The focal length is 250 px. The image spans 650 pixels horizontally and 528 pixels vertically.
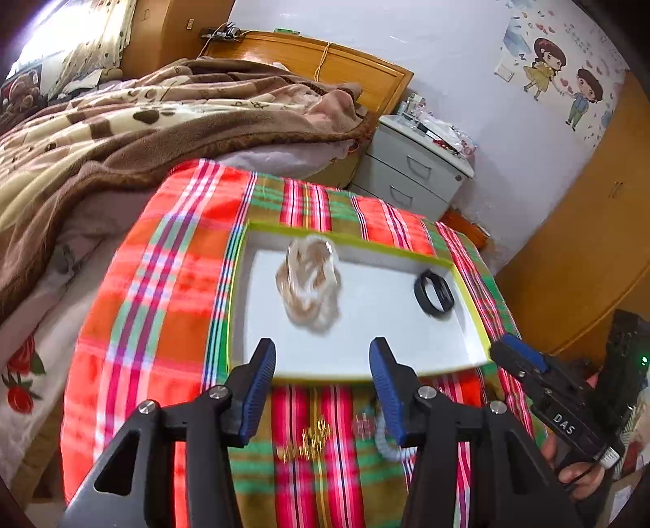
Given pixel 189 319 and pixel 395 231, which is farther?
pixel 395 231

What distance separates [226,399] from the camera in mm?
73

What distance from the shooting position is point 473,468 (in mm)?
49

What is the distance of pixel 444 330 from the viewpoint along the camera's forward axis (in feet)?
0.90

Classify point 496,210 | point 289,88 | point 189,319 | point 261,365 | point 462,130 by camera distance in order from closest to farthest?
1. point 261,365
2. point 189,319
3. point 289,88
4. point 462,130
5. point 496,210

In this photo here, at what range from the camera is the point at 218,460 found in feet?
0.16

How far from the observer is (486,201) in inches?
44.14

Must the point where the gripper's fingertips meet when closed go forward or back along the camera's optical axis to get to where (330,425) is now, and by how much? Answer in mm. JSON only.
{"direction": "forward", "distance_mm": 41}

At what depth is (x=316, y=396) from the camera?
0.18 metres

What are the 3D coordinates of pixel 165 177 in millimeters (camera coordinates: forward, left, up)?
(326, 255, 167)

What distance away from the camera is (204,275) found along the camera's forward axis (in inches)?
8.52

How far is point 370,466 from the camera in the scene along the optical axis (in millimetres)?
156

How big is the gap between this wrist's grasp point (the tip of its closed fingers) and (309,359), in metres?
0.08

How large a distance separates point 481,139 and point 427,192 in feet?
1.97

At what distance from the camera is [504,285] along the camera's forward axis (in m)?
1.20

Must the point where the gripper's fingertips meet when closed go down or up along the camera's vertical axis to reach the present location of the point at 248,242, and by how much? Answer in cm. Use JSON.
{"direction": "up", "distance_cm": 7.3}

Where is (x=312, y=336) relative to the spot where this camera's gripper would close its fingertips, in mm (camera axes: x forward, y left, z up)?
(84, 8, -15)

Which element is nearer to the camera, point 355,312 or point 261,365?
point 261,365

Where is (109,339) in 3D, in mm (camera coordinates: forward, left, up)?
(142, 169, -48)

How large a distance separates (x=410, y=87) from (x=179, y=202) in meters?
1.33

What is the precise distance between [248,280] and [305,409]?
0.13 meters

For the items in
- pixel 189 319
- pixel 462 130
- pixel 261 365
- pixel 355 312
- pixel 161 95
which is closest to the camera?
pixel 261 365

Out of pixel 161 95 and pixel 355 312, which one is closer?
pixel 355 312

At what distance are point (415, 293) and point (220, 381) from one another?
0.24 meters

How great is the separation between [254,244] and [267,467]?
0.21m

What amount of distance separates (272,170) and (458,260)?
418 mm

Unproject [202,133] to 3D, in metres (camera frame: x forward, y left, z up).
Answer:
(0.379, 0.227, 0.280)
